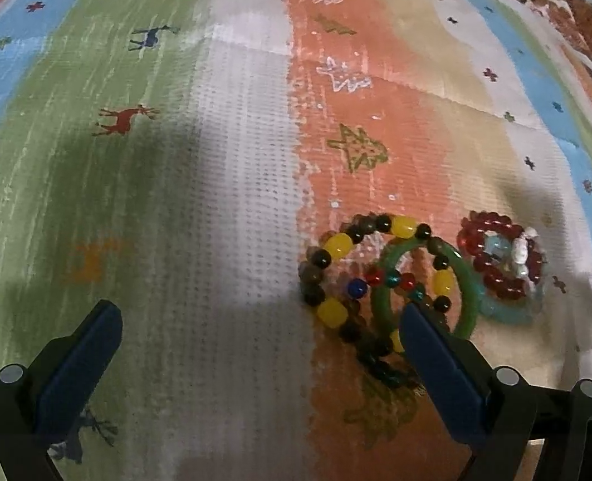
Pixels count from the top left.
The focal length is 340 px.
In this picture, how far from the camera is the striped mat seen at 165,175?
~6.4 inches.
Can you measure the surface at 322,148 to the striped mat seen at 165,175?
~3.6 inches.
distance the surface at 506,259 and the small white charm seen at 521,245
~0.6 inches.
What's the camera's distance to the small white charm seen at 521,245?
~8.1 inches.
